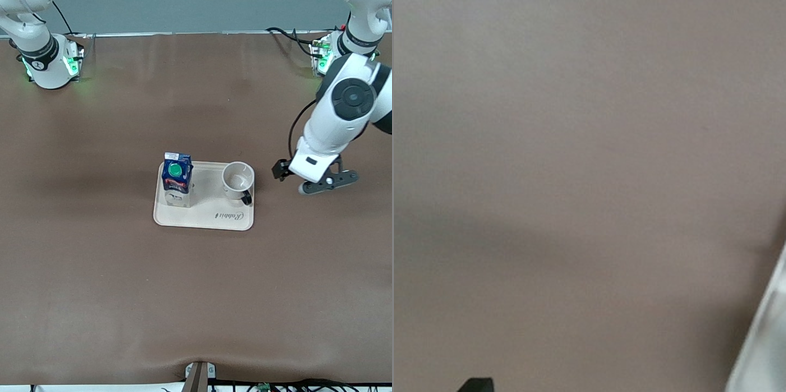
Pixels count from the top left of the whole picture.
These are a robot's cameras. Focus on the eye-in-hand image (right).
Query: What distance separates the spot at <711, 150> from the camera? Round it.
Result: 33 cm
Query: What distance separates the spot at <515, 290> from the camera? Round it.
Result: 37 cm
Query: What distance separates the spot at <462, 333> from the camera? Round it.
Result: 38 cm
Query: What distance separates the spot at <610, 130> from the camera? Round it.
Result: 34 cm
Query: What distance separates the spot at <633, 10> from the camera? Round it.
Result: 33 cm
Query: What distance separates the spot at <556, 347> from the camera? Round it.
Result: 37 cm
